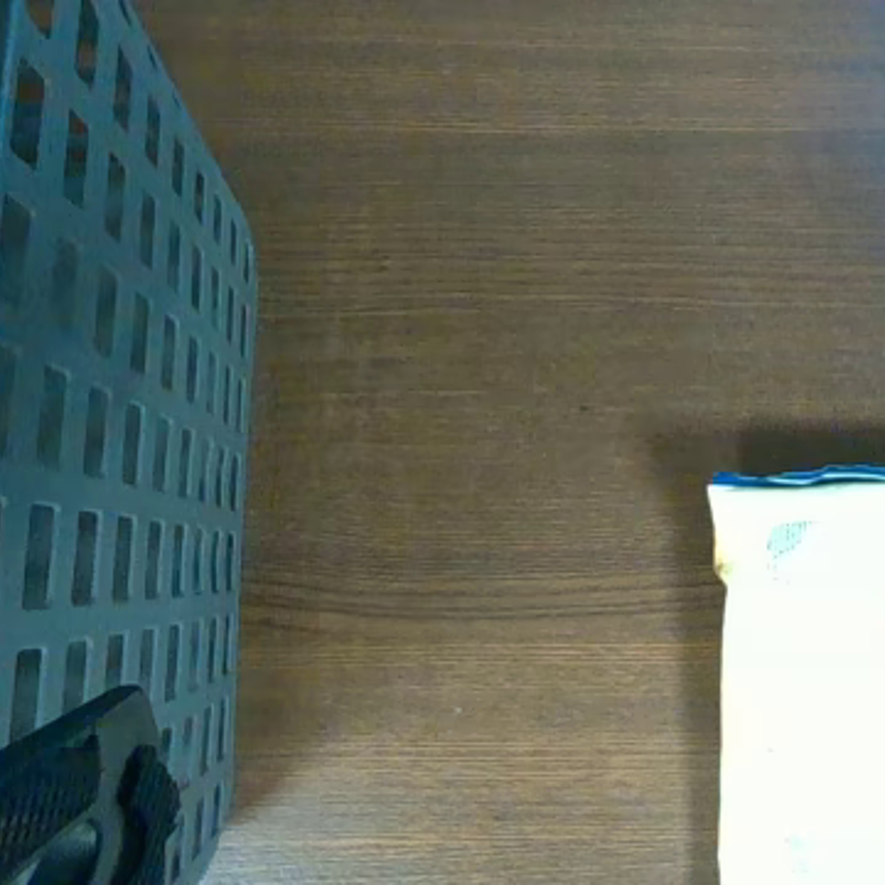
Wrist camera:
fingers-to-dark grey basket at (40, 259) vertical offset, tool frame = 24 millimeters up
side offset from the jaws to the dark grey basket = 137 millimeters to the left
left or right from the jaws to the white packet = Right
